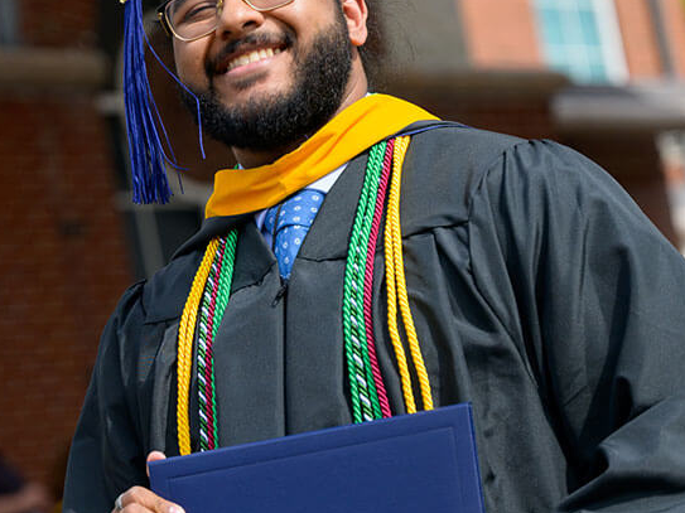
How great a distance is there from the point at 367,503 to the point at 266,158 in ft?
1.93

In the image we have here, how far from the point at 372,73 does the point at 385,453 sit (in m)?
0.80

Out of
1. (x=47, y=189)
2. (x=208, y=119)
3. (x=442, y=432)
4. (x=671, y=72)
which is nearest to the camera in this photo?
(x=442, y=432)

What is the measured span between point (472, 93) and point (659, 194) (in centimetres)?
268

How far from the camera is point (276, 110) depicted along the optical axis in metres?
2.27

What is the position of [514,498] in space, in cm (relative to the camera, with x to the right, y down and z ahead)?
(20, 29, 204)

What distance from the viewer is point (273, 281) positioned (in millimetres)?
2209

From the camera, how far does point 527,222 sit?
6.90 feet

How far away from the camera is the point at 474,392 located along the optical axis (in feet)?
6.79

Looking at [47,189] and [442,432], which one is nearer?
[442,432]

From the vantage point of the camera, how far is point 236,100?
2283 mm

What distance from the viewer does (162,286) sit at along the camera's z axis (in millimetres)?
2382

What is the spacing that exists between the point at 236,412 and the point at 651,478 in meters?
0.52

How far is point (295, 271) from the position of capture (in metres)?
2.17

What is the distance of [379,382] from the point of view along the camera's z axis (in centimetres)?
207

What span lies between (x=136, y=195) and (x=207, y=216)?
0.75ft

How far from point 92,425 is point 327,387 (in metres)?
0.50

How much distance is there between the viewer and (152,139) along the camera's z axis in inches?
100

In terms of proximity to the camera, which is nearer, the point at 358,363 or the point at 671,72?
the point at 358,363

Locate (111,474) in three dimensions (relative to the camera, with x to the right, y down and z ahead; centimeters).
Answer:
(-32, 30, 236)

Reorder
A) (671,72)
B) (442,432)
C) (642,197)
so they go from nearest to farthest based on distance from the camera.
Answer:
(442,432), (642,197), (671,72)

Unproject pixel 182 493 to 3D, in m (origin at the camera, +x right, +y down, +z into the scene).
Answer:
(-0.19, 0.28, 2.02)

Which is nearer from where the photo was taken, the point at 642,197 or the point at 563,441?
the point at 563,441
